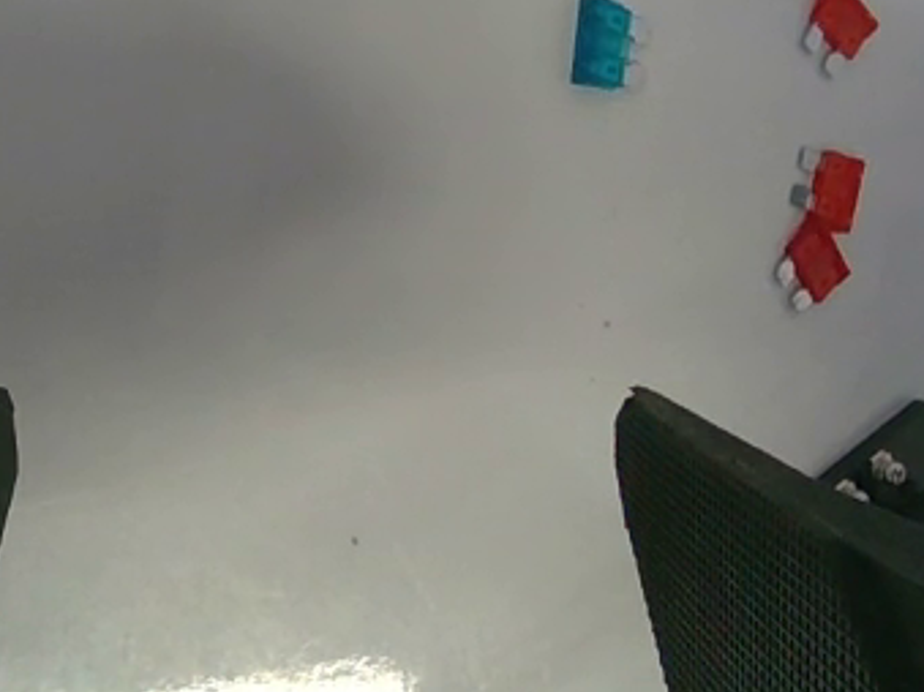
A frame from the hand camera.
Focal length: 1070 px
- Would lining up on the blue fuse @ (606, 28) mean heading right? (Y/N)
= Y.
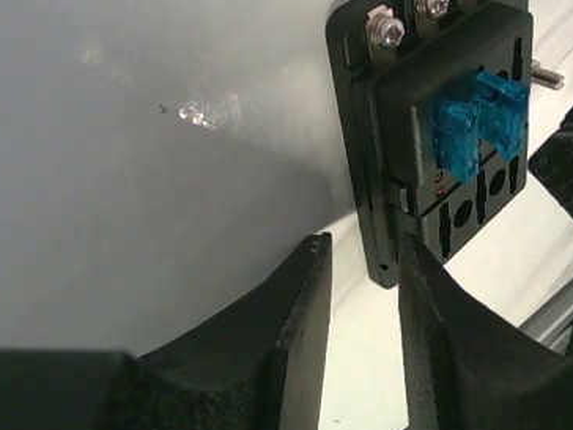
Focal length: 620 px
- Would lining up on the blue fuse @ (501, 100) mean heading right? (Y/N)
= Y.
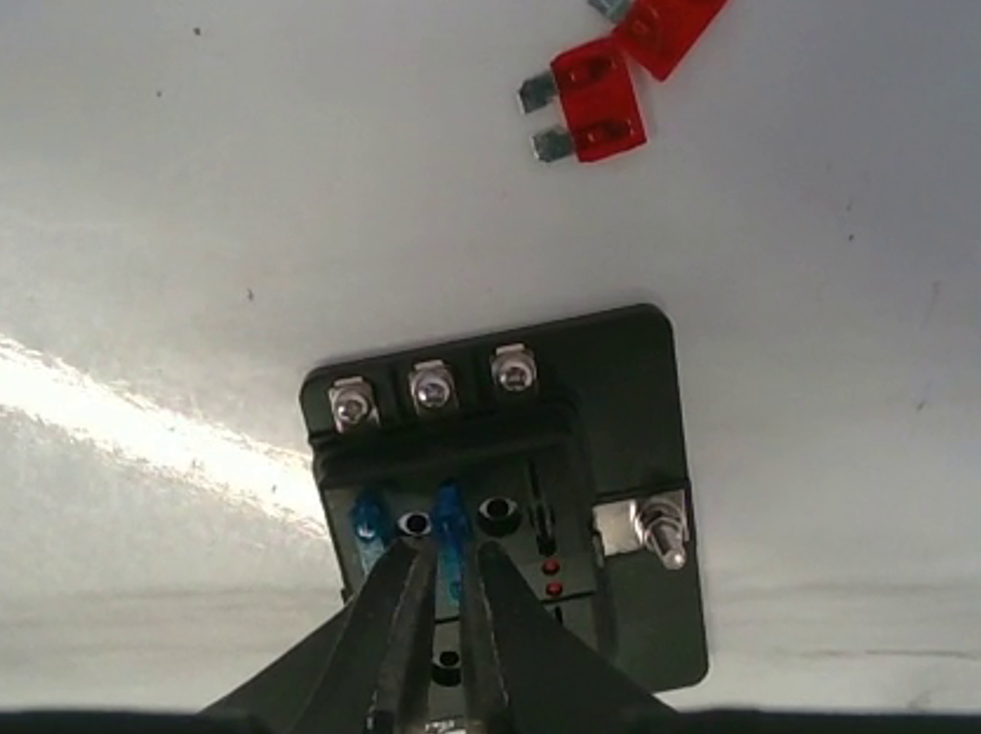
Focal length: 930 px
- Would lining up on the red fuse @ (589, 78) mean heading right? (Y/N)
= Y.
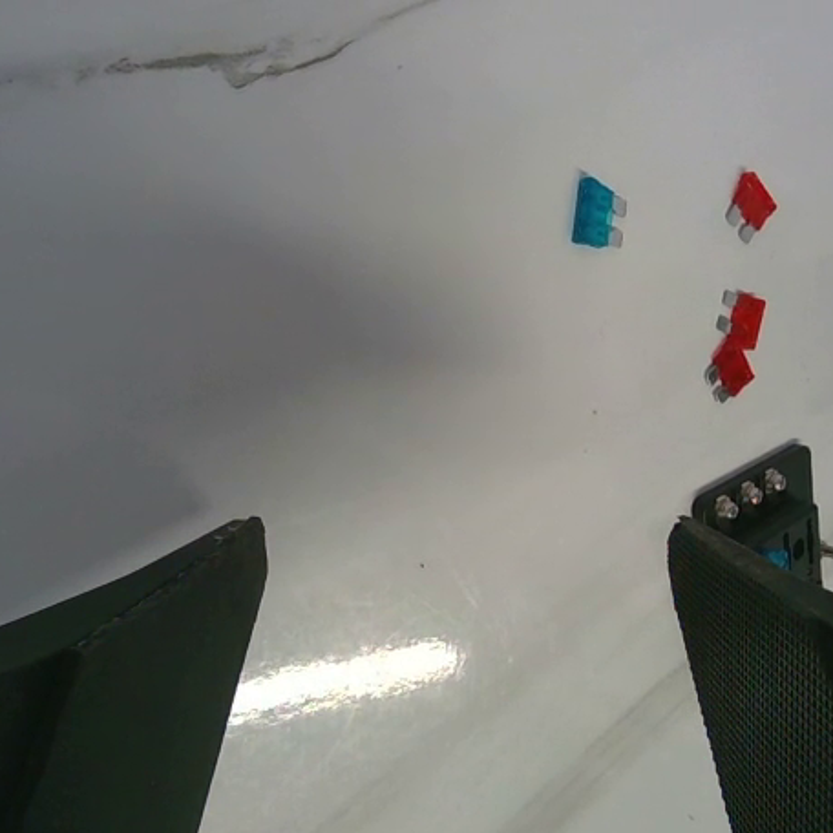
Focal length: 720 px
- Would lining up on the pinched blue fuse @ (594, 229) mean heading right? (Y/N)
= Y.
